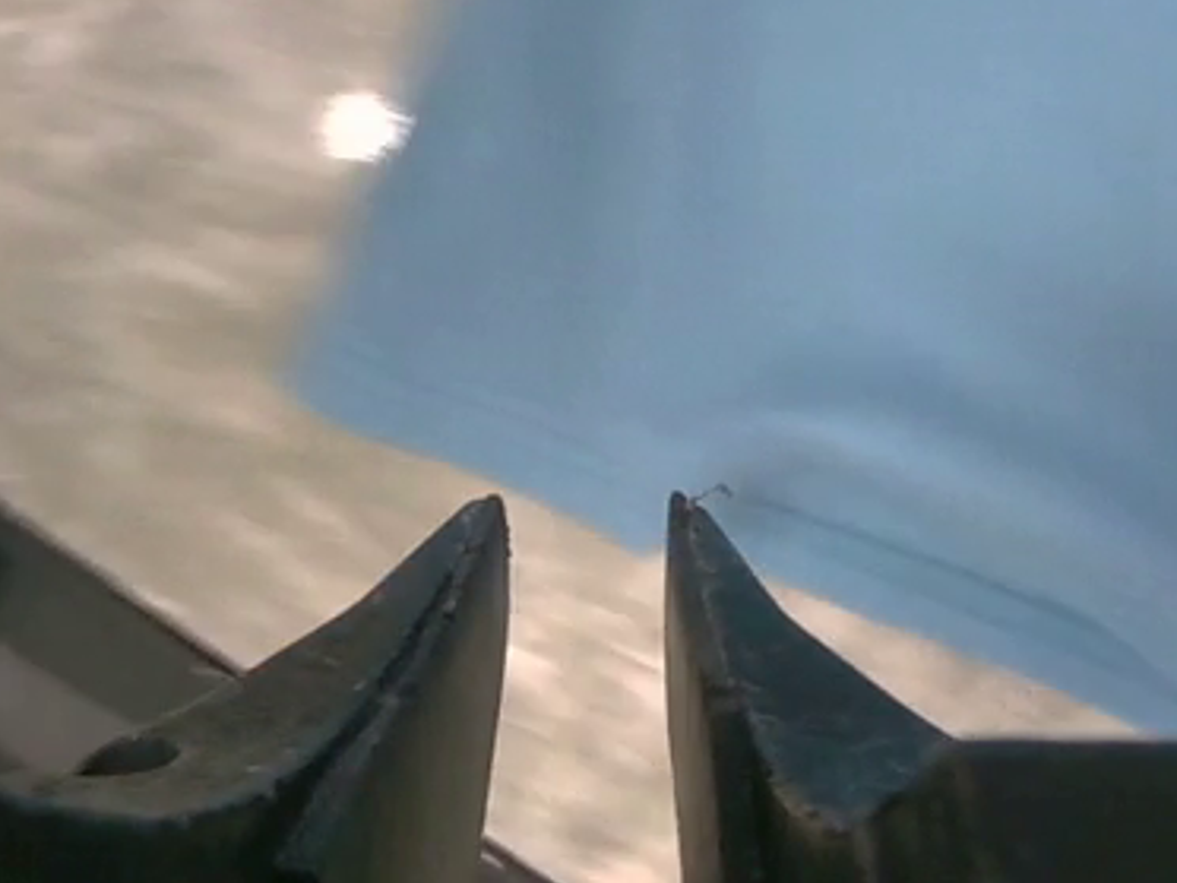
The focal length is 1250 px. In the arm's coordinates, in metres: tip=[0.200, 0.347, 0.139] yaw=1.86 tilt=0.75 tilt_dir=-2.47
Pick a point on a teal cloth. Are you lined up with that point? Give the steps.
Teal cloth: pixel (1020, 87)
Where the gripper would land if lowered straight down: (803, 361)
Error right in the picture: about 0.041 m
Error up in the picture: about 0.058 m
Picture right, in the arm's axes = (cos(yaw), sin(yaw)) = (cos(1.86), sin(1.86)) = (-0.285, 0.958)
Picture up, in the arm's axes = (-sin(yaw), cos(yaw)) = (-0.958, -0.285)
Move = error right * picture right + error up * picture up = 0.041 * (-0.285, 0.958) + 0.058 * (-0.958, -0.285) = (-0.067, 0.023) m
Goal = tip + move = (0.200, 0.347) + (-0.067, 0.023) = (0.133, 0.370) m
Distance to move = sqrt((-0.067)^2 + 0.023^2) = 0.071 m
Lined up (within 0.02 m)? 0.071 >= 0.02, so no
